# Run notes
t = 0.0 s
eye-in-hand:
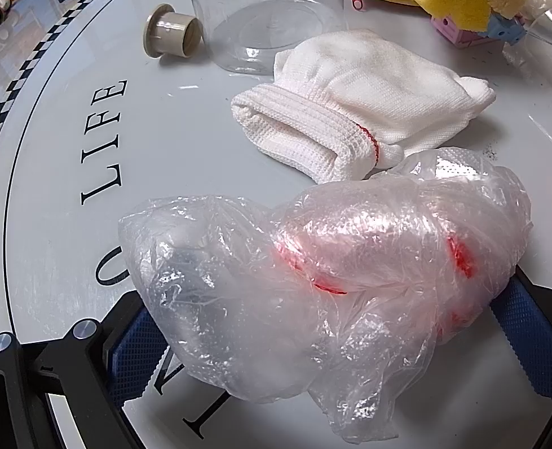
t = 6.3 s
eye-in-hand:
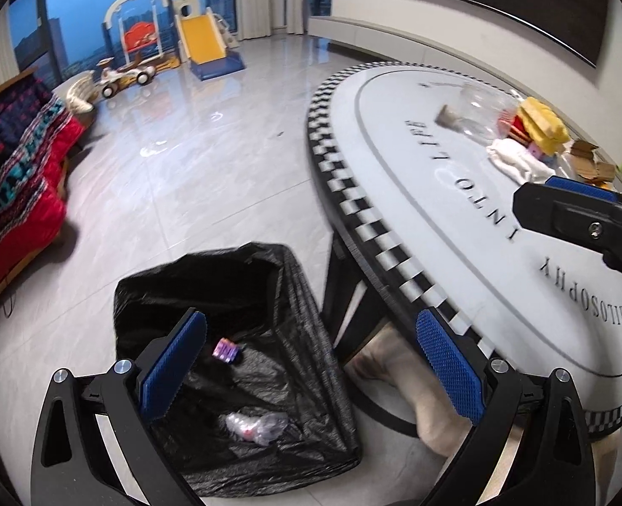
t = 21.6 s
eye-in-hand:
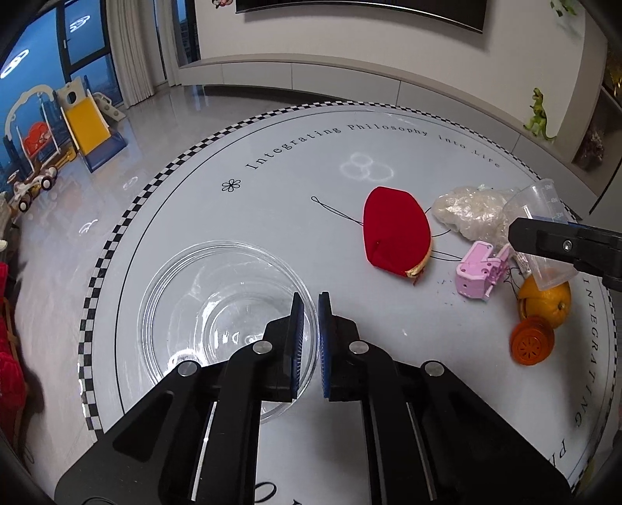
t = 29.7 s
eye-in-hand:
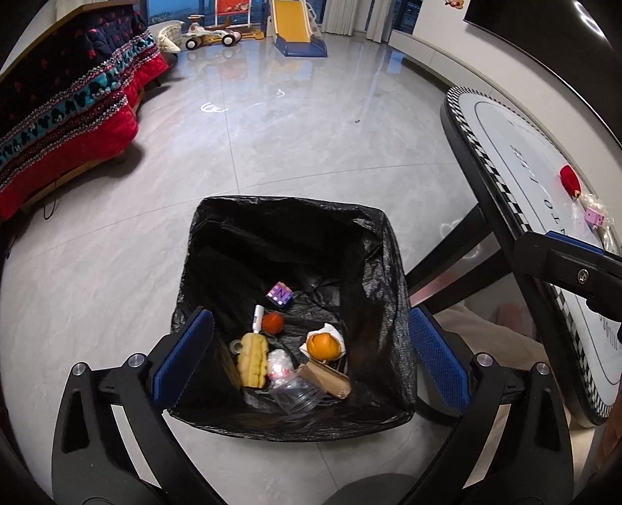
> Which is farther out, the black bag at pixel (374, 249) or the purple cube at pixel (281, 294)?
The purple cube
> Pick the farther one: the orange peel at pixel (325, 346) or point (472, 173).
The orange peel at pixel (325, 346)
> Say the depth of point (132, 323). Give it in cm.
41.0 cm
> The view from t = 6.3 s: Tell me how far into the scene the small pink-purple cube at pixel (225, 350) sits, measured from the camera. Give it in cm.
45.0 cm
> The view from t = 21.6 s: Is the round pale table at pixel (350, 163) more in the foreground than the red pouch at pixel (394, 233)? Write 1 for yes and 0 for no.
0
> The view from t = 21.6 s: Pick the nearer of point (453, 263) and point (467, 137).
Point (453, 263)
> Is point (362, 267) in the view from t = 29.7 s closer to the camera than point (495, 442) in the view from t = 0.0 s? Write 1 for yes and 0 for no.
0
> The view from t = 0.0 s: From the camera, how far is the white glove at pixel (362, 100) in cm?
11.3 cm
